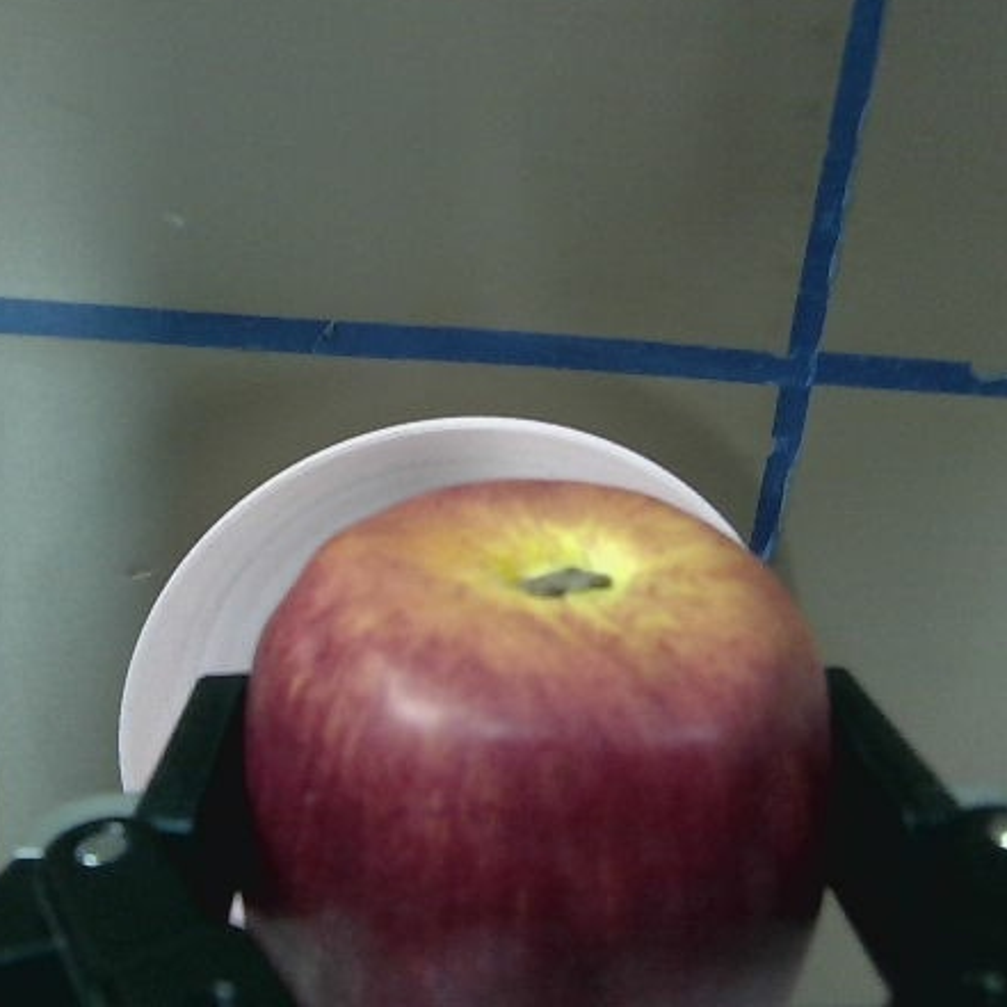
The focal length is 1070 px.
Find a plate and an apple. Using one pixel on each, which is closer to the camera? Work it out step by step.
Plate: pixel (224, 590), depth ≈ 30.0 cm
Apple: pixel (540, 715), depth ≈ 11.3 cm
Compare the depths: 11.3 < 30.0
Closer to the camera: apple
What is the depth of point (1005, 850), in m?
0.101
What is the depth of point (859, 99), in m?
0.295
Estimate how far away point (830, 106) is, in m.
0.295
